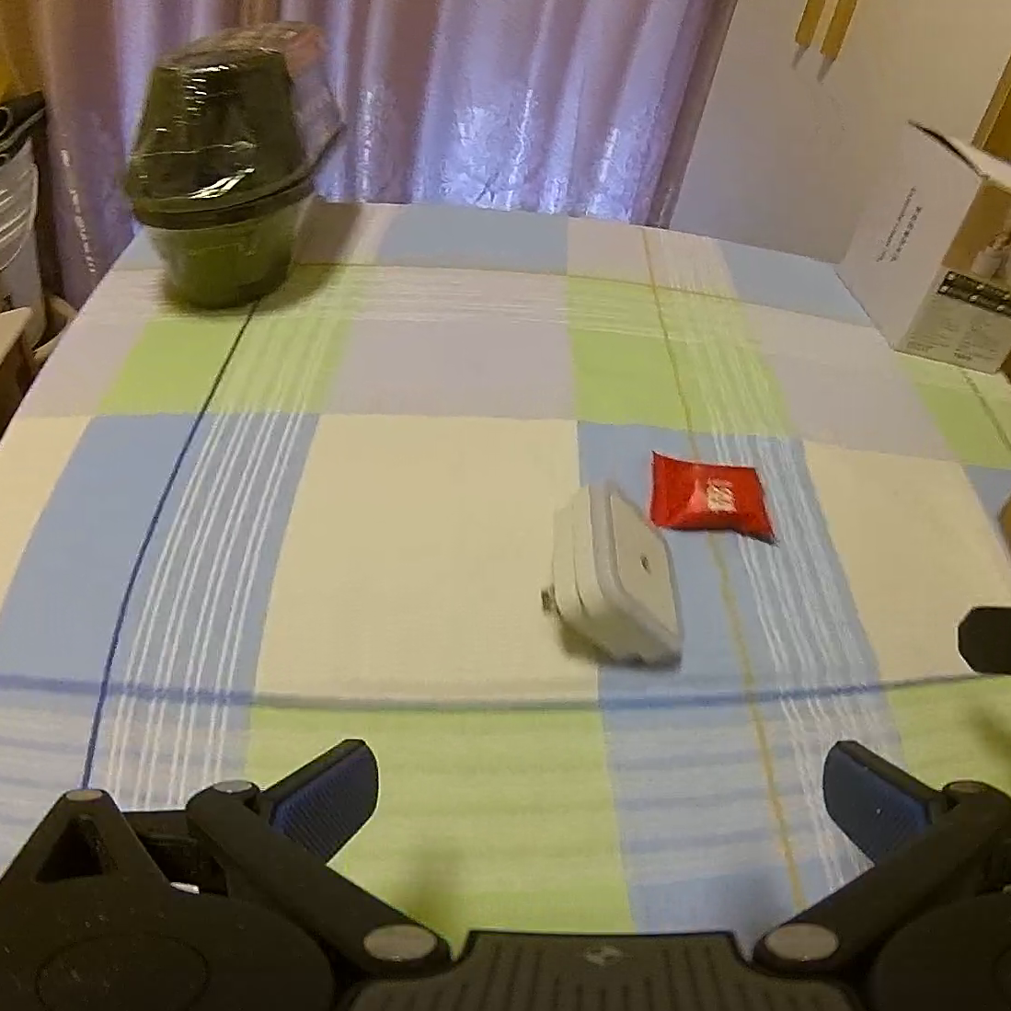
Is the cardboard box located at (959, 241) or the red packet located at (688, 494) the nearer one?

the red packet

The red packet located at (688, 494) — real length? Roughly is fine. Spell it out.

six centimetres

